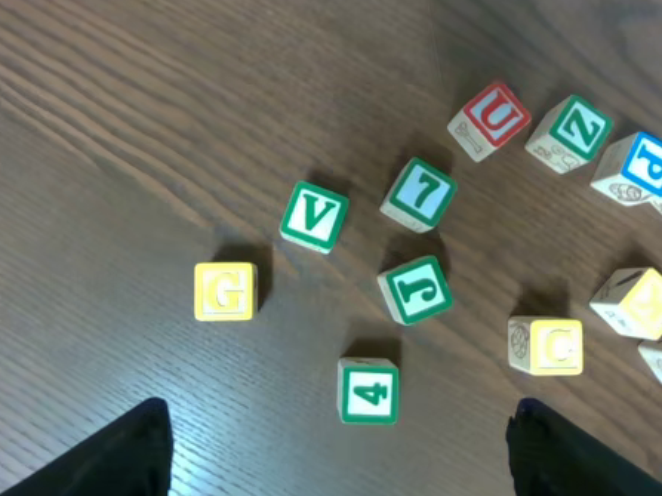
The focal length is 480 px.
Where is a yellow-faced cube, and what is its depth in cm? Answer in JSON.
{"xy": [225, 279], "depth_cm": 25.3}
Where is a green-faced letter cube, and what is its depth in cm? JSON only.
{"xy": [413, 285], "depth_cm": 26.0}
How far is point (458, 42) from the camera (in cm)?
30.3
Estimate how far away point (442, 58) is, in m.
0.302
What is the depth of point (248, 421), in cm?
27.8
